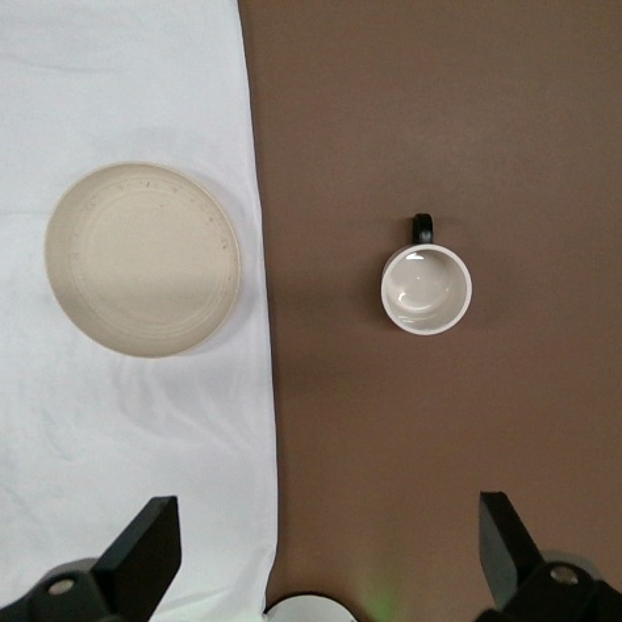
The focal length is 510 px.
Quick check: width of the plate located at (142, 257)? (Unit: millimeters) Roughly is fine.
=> 223
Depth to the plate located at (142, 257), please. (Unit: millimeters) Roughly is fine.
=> 605
